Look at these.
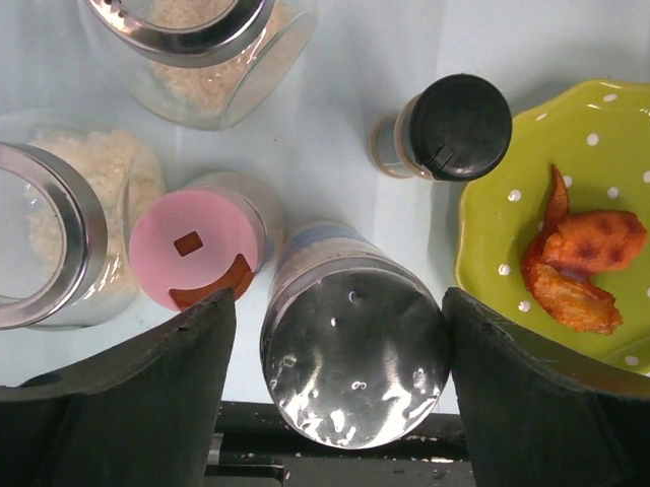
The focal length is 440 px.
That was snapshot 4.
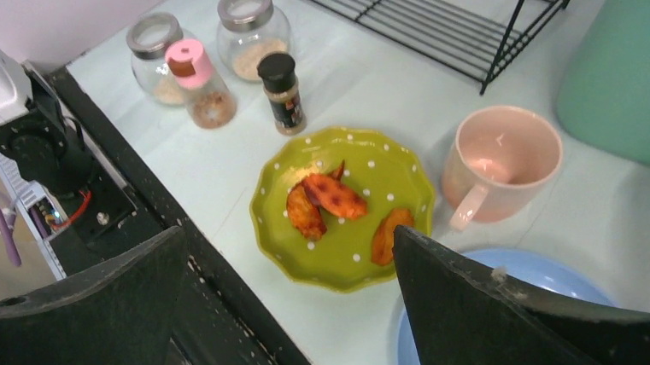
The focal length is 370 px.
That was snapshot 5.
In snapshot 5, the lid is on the left.
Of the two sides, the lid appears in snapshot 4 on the right.
